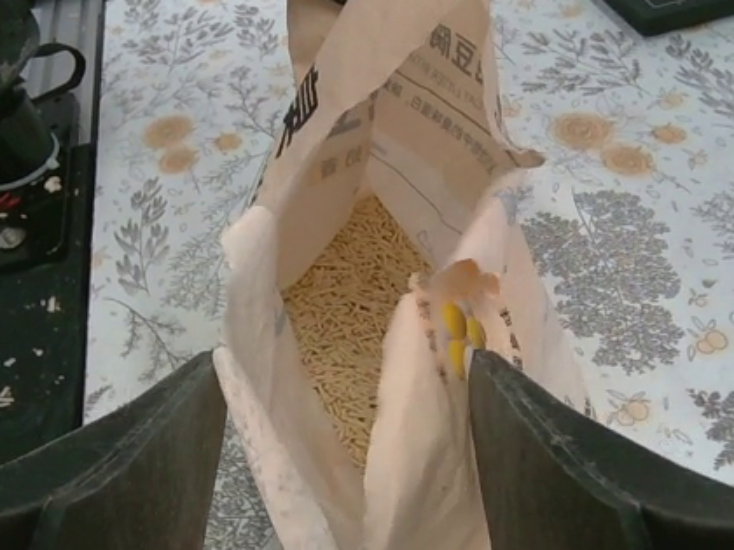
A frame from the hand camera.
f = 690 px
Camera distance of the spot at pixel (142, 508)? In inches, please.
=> 3.5 inches
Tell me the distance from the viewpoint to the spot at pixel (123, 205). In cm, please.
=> 47.3 centimetres
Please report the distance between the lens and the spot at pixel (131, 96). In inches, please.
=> 22.3 inches
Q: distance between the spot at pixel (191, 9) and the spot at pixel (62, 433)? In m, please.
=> 0.452 metres
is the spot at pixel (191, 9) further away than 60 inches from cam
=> no
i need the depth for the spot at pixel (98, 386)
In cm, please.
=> 37.0 centimetres
